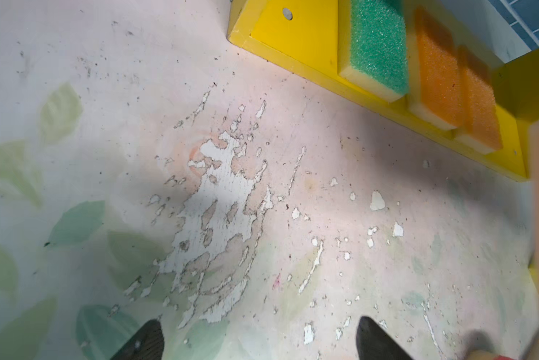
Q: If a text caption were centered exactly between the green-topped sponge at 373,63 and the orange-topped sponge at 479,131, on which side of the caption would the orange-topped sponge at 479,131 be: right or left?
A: right
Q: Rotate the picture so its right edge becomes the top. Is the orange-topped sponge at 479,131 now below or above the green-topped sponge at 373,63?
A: above
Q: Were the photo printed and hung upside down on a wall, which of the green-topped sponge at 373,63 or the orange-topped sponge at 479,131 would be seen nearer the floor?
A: the green-topped sponge
